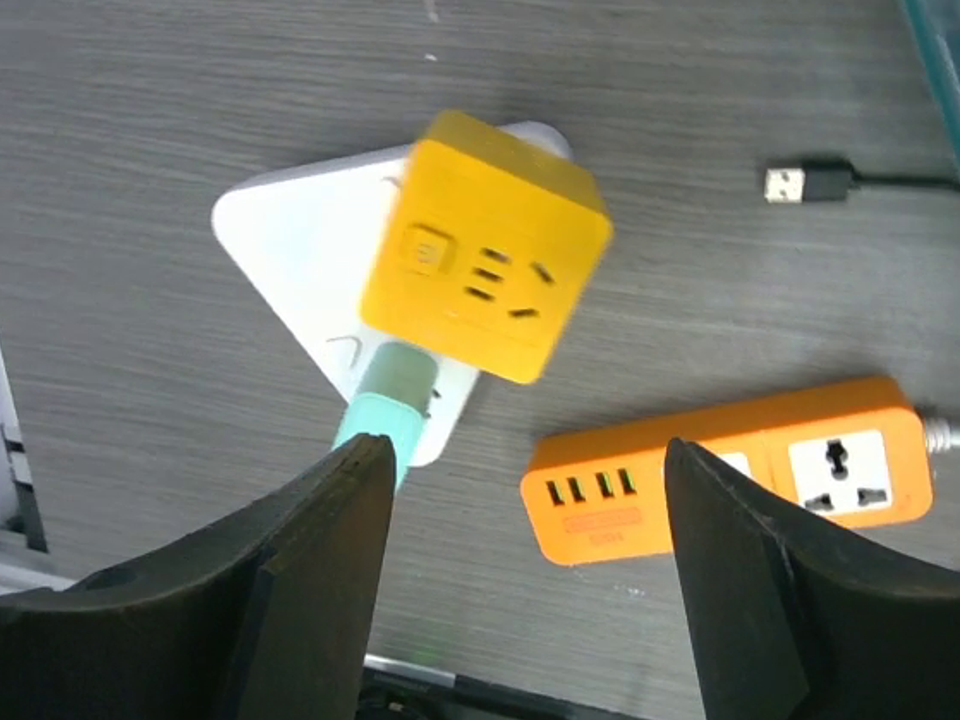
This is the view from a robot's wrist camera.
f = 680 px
the small teal plug at <388, 413> left/right of gripper = Left.
the white triangular socket at <292, 244> ahead of fingertips along the tool axis = 116 millimetres.
lateral correction for the yellow cube plug at <486, 268> = Left.
the yellow cube plug at <486, 268> distance from viewpoint = 191 millimetres.
the loose USB plug at <808, 181> side-to-side offset from the gripper axis = Right by 100 millimetres.
